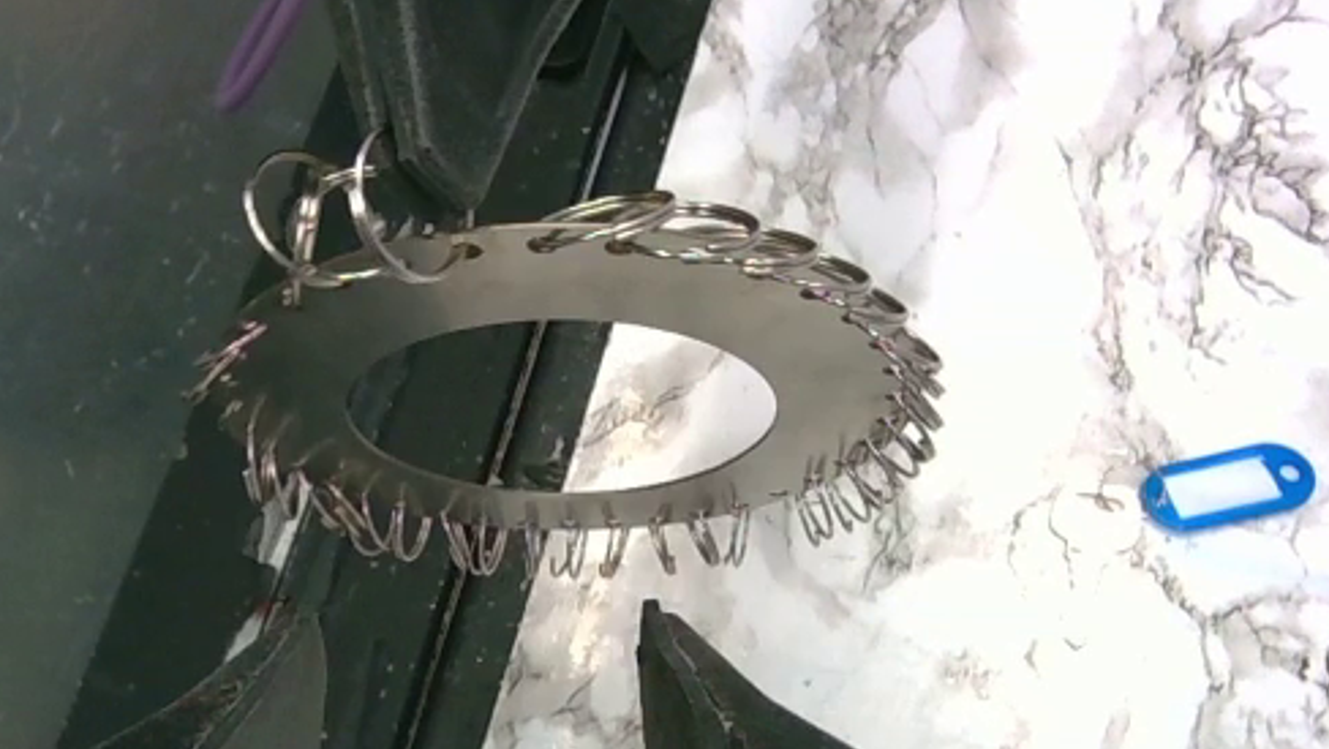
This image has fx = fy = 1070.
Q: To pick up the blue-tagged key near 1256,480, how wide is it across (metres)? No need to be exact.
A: Approx. 0.02 m.
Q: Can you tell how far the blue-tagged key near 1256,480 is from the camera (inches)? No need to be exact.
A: Approx. 13 in.
